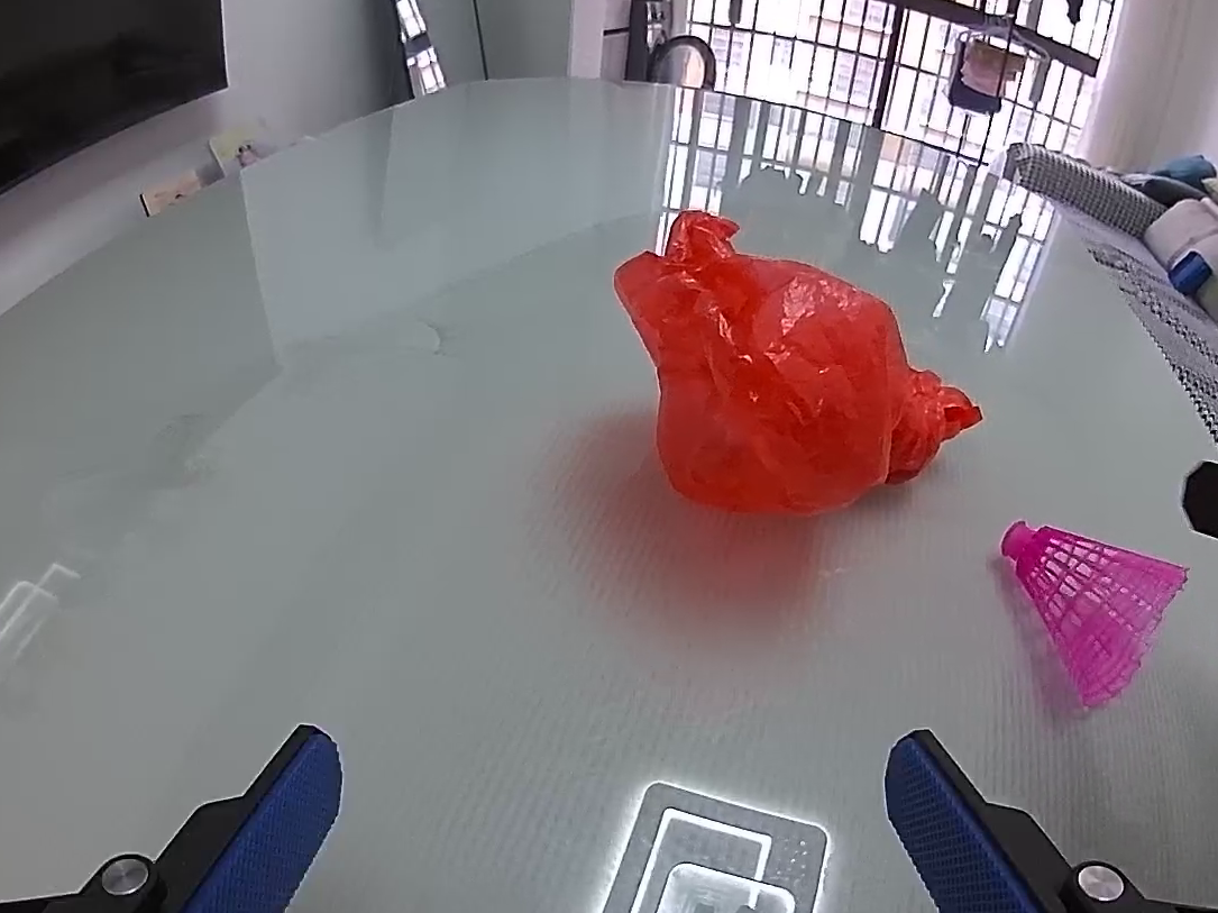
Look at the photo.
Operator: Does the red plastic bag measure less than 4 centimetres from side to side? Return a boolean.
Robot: false
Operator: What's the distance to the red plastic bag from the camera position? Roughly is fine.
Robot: 16 centimetres
